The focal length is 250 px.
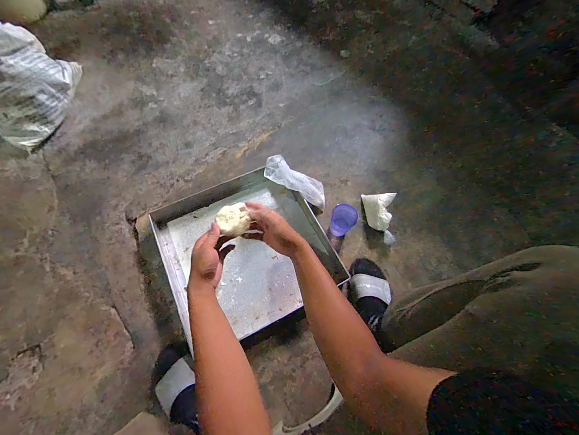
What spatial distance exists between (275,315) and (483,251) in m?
0.672

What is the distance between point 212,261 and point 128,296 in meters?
0.419

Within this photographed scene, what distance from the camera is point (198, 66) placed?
3.627ft

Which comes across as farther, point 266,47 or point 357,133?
point 266,47

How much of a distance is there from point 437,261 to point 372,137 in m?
0.501

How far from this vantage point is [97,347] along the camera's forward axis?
2.170 feet

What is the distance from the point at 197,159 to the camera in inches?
35.83

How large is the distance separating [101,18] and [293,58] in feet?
3.178

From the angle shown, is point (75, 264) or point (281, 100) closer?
point (75, 264)

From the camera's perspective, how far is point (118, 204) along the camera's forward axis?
0.824 metres

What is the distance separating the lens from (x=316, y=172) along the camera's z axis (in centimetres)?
88.8

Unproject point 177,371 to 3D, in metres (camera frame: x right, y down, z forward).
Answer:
(-0.259, 0.357, 0.577)

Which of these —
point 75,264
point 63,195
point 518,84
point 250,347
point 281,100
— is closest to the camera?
point 518,84

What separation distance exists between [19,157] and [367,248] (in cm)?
123.7

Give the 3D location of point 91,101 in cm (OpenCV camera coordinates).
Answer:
(-78.3, -45.9, 98.5)

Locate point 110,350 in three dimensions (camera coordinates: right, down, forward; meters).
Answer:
(-0.475, 0.352, 0.660)

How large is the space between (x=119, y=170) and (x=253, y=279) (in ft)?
2.039

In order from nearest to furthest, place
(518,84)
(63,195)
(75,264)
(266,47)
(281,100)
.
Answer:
(518,84) < (75,264) < (63,195) < (281,100) < (266,47)

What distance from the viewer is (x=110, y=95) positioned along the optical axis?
1.005 m

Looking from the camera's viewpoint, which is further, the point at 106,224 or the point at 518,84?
the point at 106,224

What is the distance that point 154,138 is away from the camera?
0.942 meters

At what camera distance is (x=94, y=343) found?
663mm

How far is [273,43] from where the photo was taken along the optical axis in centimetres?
119.5
